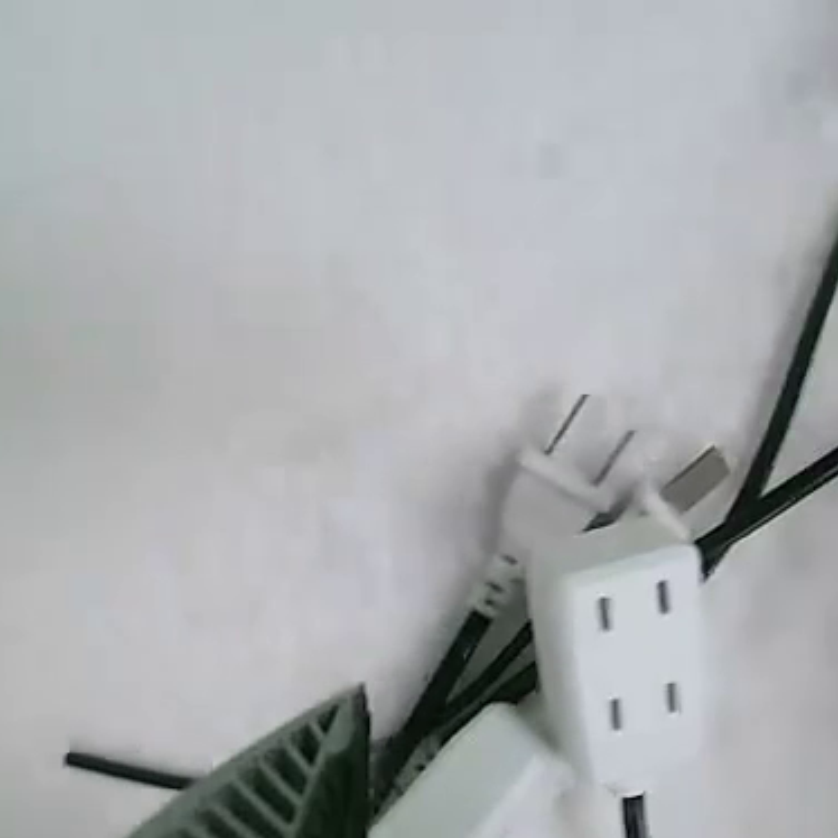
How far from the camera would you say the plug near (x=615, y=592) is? Around 19.7 cm.
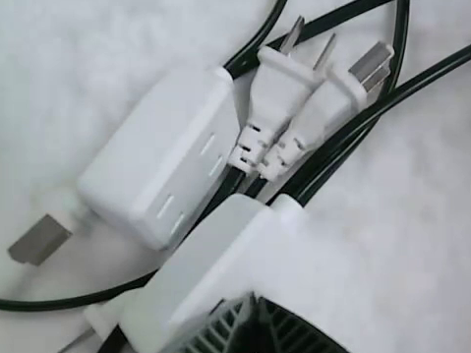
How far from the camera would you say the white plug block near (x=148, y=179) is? Around 11.0 cm.
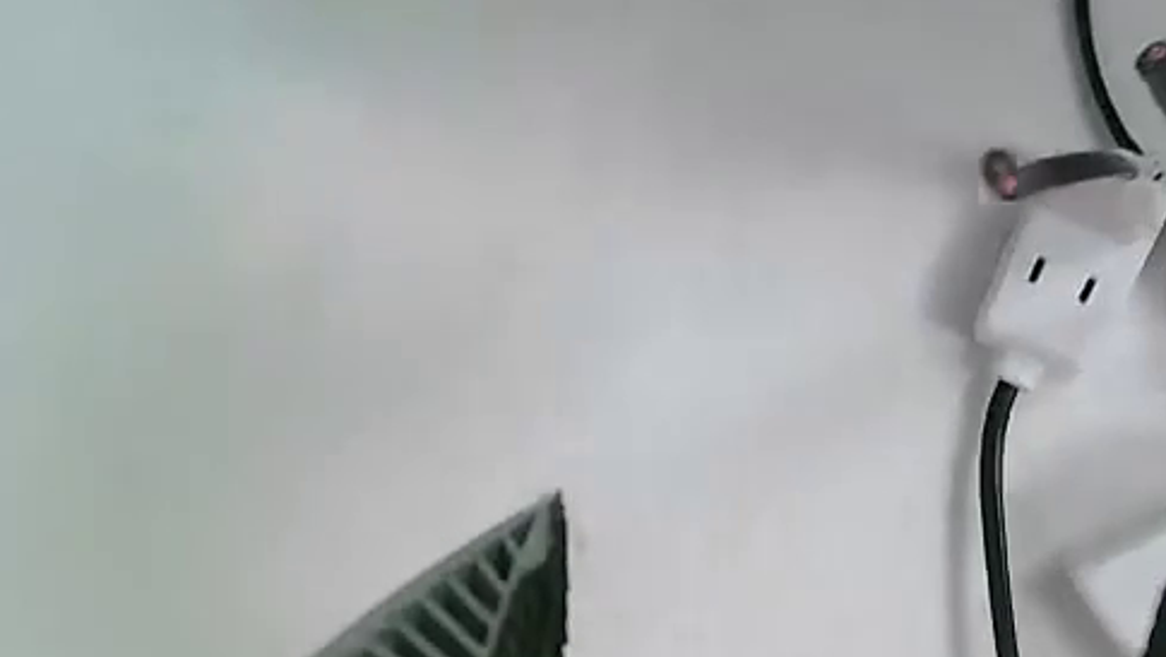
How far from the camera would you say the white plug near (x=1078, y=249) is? Around 25.0 cm.
